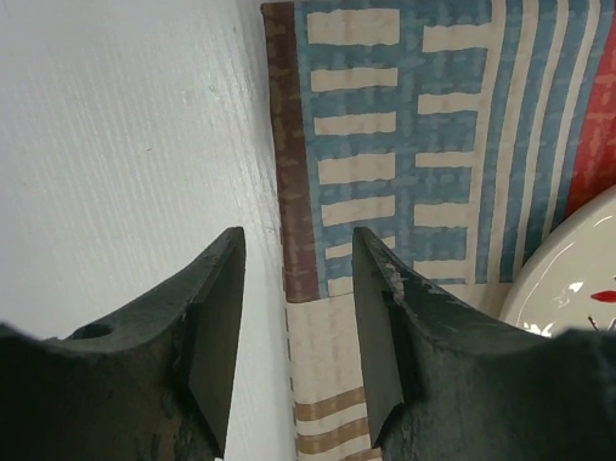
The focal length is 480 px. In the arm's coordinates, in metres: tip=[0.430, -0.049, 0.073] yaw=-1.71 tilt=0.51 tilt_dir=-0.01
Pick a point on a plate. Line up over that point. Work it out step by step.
Plate: pixel (608, 272)
Where the gripper would land: (305, 182)
Gap right in the image ≈ 0.130 m
Gap up in the image ≈ -0.039 m
Image right, in the arm's axes = (cos(yaw), sin(yaw)) = (cos(-1.71), sin(-1.71)) = (-0.139, -0.990)
Image up, in the arm's axes = (-sin(yaw), cos(yaw)) = (0.990, -0.139)
Move = gap right × image right + gap up × image up = 0.130 × (-0.139, -0.990) + (-0.039) × (0.990, -0.139) = (-0.057, -0.123) m
Target = tip + move = (0.430, -0.049) + (-0.057, -0.123) = (0.373, -0.172) m
Distance to move = √((-0.057)² + (-0.123)²) = 0.136 m
Lined up to begin with (within 0.02 m)? 0.136 ≥ 0.02, so no
